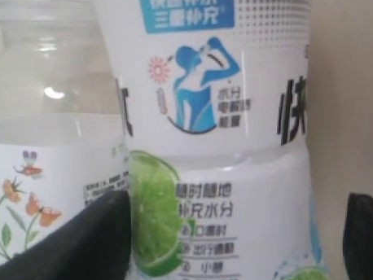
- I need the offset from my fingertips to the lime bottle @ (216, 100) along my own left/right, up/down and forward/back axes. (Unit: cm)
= 0.7 left, then 4.1 up, then 0.9 back
